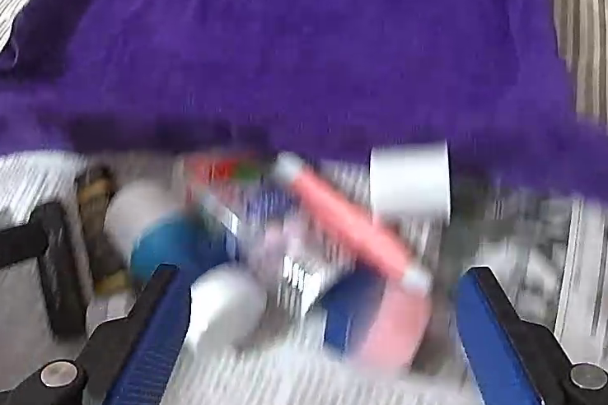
<question>Counting pixel columns from the left edge, does the white roll come after the middle column? Answer in JSON.</question>
<answer>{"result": "yes"}</answer>
<question>If the robot shifts sideways to the camera's right, does it go toward or away from the white roll? Answer in JSON.</question>
<answer>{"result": "toward"}</answer>
